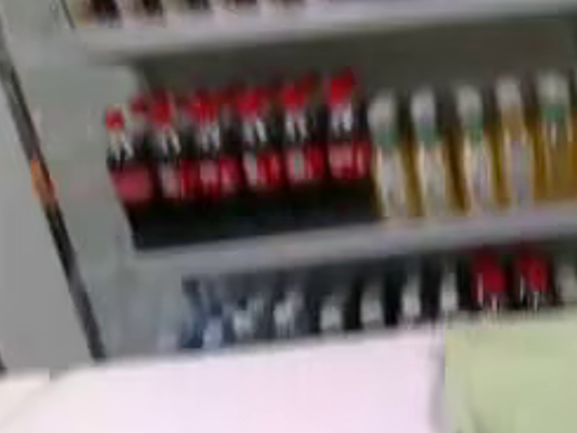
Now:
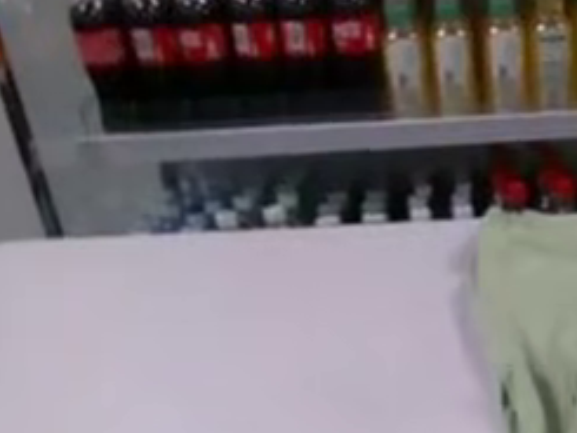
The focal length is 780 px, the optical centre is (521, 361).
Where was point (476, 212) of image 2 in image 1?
[460, 303]
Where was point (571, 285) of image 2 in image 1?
[506, 376]
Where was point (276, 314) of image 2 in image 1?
[294, 410]
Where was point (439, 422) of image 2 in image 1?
out of view
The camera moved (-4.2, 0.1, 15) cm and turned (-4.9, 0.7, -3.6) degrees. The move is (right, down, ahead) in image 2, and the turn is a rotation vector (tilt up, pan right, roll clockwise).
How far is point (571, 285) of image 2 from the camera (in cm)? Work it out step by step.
Match in image 1: (506, 376)
Lens distortion: small
Without the rotation = (506, 376) rotated by (4.9, -0.7, 3.6) degrees = (498, 308)
Parallax in x = 498 − 571 = -73 px
Pixels from centre = 498 − 521 = -23 px
Depth = (focal length × move right − pixels from centre × move ahead) / parallax = (780 × (-4.2) − (-23) × 15) / (-73) = (-3276 − (-345)) / (-73) = -2931 / (-73) = 40.2 cm
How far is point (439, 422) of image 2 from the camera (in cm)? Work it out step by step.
Match in image 1: out of view, so can't triangulate
Depth by eye ≈ 31.3 cm
